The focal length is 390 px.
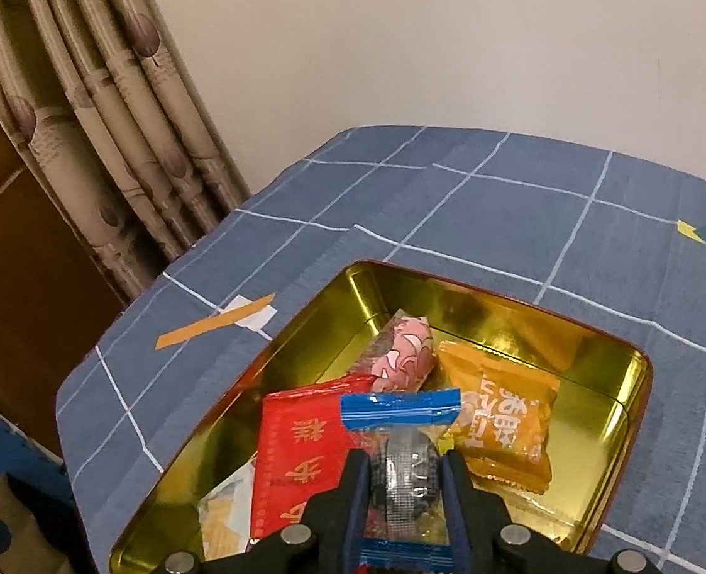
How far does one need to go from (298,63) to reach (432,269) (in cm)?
50.2

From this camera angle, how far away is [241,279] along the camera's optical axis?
36.6 centimetres

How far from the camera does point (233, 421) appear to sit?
0.194 m

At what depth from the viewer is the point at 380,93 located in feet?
1.717

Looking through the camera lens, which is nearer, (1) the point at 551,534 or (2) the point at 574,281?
(1) the point at 551,534

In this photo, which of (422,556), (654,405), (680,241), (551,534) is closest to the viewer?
(422,556)

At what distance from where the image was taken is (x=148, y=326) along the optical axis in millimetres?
376

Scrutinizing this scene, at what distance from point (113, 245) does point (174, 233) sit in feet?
0.560

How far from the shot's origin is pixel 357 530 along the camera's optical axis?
7.7cm

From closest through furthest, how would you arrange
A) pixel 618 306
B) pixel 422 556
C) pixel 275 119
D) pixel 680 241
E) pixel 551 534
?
pixel 422 556 < pixel 551 534 < pixel 618 306 < pixel 680 241 < pixel 275 119

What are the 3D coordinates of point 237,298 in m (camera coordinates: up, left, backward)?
(-0.007, 0.106, -0.345)

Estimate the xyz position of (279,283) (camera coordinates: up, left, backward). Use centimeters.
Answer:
(0.4, 6.5, -33.7)

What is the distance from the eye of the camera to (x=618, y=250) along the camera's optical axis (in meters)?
0.238

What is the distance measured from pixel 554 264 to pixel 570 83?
237 millimetres

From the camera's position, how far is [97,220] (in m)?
0.782

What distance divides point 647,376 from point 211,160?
1.030 m

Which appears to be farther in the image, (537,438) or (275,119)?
(275,119)

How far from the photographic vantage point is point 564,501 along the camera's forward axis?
0.446ft

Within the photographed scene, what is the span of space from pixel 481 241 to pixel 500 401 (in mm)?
164

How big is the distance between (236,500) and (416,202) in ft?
0.963

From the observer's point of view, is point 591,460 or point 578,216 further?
point 578,216

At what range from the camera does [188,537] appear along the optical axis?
178mm

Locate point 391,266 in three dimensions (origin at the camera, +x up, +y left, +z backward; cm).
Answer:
(1.2, -2.2, -21.9)
